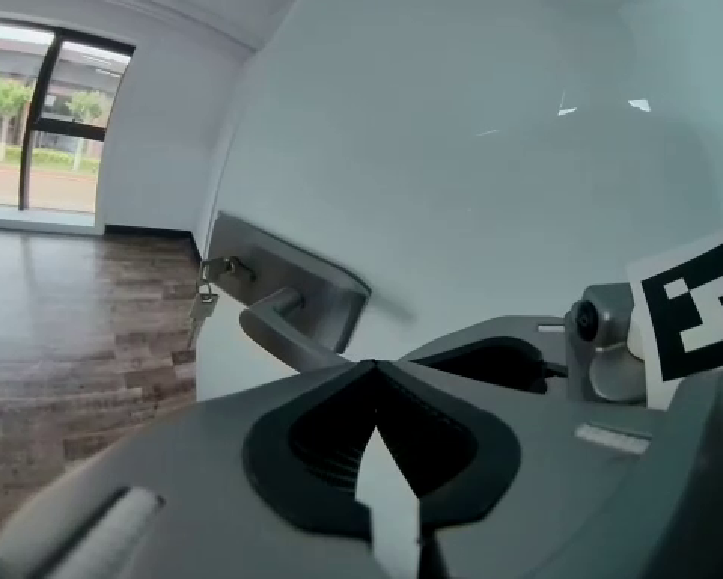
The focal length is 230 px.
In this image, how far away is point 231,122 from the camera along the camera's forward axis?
4.821 ft

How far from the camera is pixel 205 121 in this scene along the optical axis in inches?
60.19

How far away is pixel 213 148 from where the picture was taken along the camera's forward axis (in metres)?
1.719

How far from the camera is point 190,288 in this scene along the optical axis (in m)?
1.503

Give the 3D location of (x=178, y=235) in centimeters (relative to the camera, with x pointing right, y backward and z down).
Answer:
(-189.1, -194.6, -47.8)

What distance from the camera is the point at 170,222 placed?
1.833 metres

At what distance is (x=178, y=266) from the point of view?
1.636 metres

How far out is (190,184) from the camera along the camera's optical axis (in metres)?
1.772

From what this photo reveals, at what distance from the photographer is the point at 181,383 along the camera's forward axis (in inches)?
37.28
